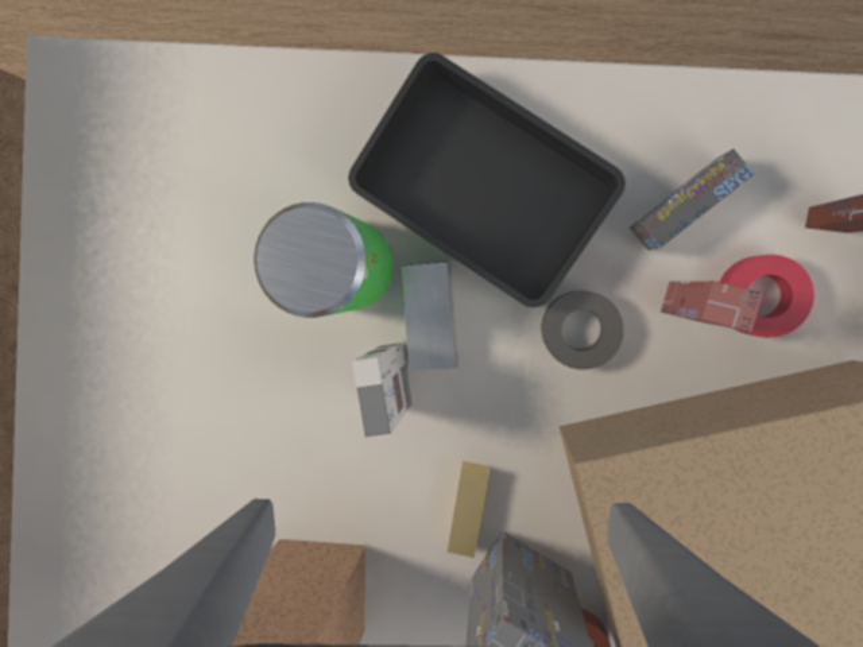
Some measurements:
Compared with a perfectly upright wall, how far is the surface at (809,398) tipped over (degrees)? Approx. 0°
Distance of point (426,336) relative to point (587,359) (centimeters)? Approx. 12.4 cm
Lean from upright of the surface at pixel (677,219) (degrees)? Approx. 90°
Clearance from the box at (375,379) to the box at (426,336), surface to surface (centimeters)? Approx. 0.6 cm
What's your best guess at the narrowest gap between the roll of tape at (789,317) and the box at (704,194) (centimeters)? Approx. 4.8 cm
